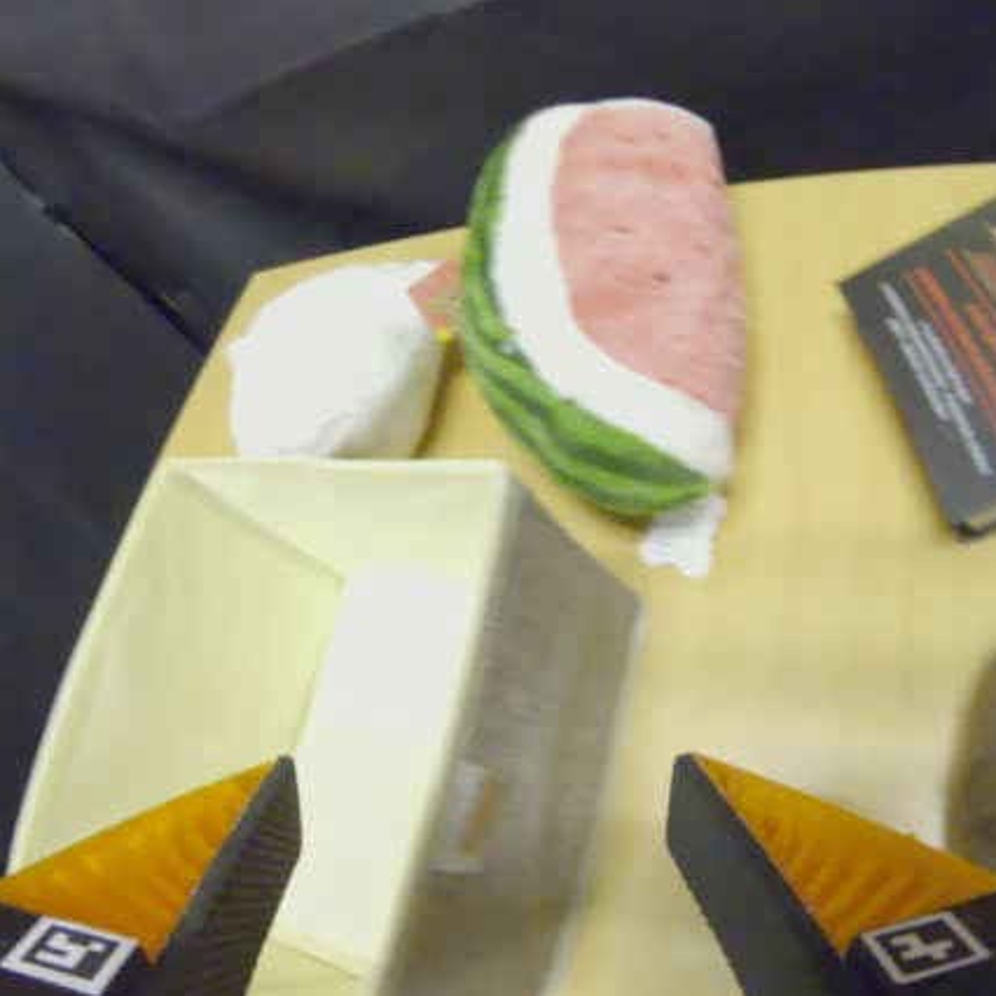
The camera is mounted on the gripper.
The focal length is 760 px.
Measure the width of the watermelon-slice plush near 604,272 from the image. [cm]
14 cm

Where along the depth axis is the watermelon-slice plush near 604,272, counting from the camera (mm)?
348 mm

